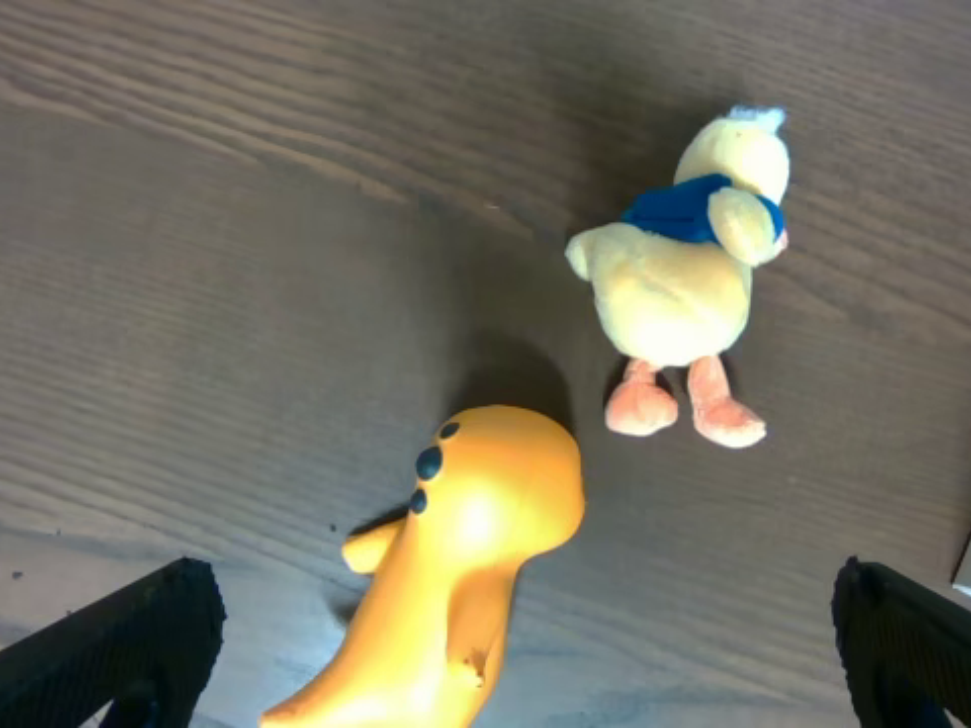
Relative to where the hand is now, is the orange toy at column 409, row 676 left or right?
left

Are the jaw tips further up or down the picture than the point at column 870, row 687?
up

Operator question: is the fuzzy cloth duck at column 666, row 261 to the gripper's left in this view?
no

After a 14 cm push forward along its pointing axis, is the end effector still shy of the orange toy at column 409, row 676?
no

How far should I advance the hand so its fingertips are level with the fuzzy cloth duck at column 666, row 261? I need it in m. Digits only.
0.176

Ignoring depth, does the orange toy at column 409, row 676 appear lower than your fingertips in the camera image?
yes

